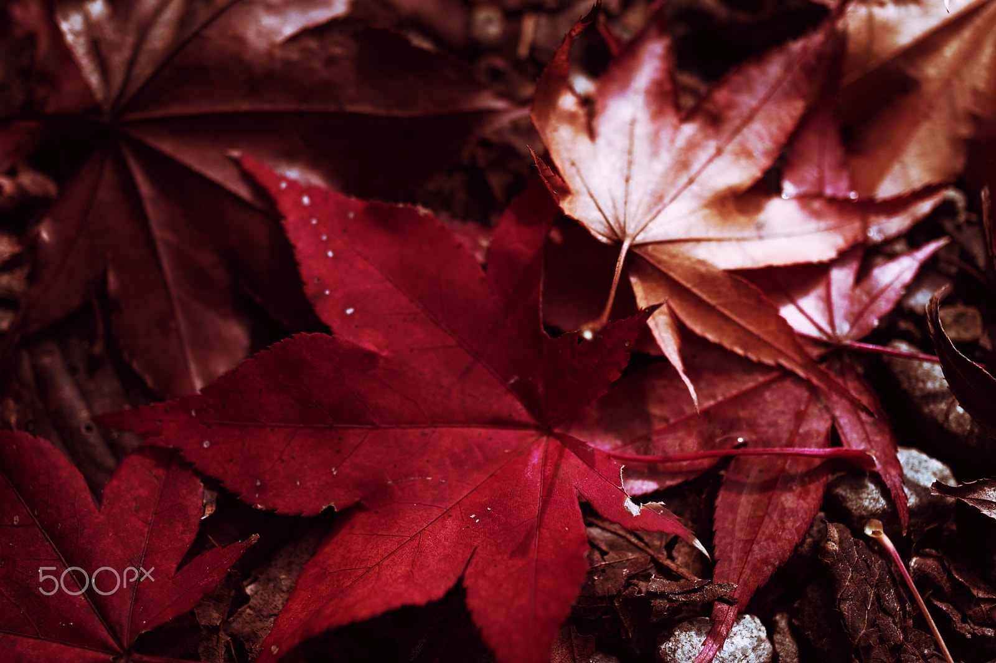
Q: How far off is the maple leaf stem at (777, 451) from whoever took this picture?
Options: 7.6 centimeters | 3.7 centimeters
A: 7.6 centimeters
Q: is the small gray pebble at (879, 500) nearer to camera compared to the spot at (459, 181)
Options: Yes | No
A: Yes
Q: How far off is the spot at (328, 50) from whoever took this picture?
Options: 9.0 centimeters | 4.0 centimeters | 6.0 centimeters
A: 9.0 centimeters
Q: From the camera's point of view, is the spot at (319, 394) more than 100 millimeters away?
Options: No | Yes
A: No
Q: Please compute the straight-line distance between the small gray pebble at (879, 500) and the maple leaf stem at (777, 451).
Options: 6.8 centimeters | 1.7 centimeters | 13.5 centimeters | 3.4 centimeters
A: 1.7 centimeters
